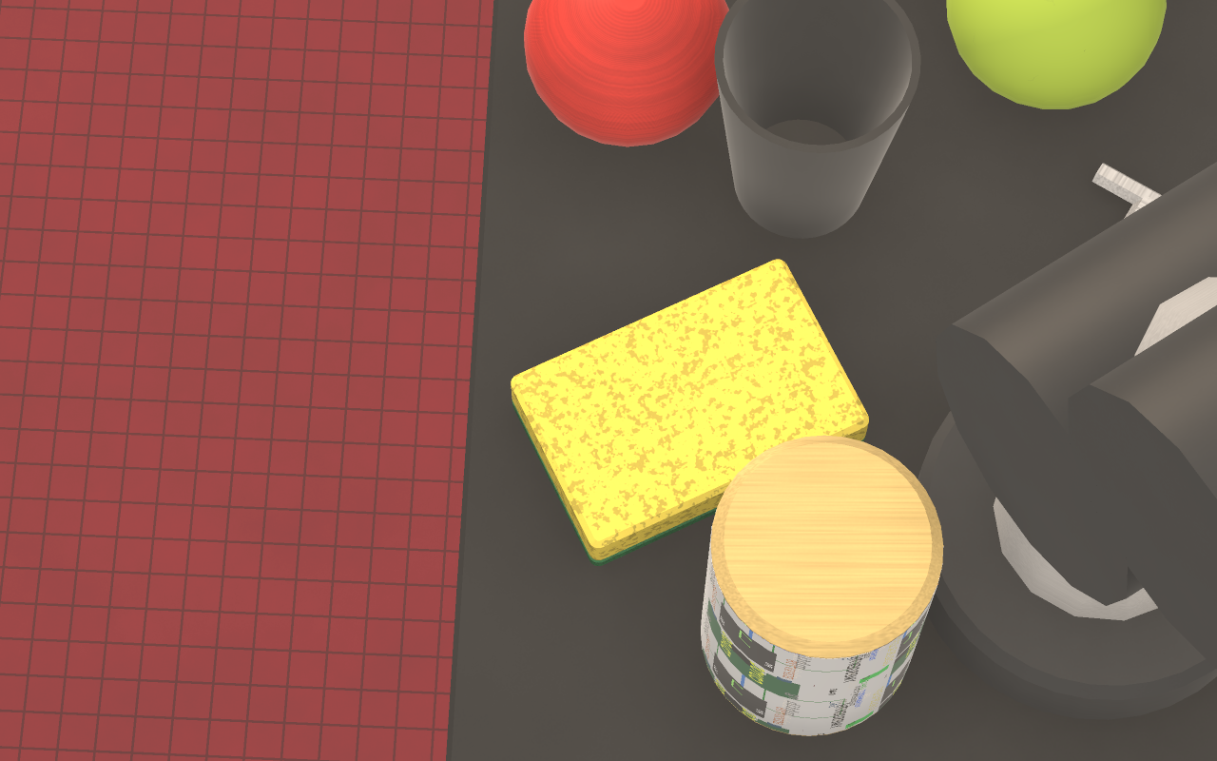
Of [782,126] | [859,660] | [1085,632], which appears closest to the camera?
[859,660]

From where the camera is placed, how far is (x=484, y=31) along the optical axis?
1.869 meters

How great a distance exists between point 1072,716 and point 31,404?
0.872 meters

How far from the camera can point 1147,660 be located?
3.437 feet

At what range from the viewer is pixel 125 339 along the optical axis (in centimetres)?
179.9

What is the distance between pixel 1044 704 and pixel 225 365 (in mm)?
826

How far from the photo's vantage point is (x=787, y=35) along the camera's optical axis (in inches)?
43.25

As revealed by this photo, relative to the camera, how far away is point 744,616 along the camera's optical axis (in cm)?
97.8

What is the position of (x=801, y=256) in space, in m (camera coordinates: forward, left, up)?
(1.137, -0.070, 0.045)

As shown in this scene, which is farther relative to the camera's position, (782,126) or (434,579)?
(434,579)

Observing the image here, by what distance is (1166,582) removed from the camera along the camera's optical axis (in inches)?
34.38

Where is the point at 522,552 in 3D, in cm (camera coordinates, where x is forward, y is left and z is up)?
(109.7, 3.0, -6.1)

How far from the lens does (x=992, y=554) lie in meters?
1.061

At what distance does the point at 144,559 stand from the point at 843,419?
75.3cm

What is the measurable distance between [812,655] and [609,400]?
0.154 m

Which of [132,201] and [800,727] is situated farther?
[132,201]

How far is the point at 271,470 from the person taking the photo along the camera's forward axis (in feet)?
5.812
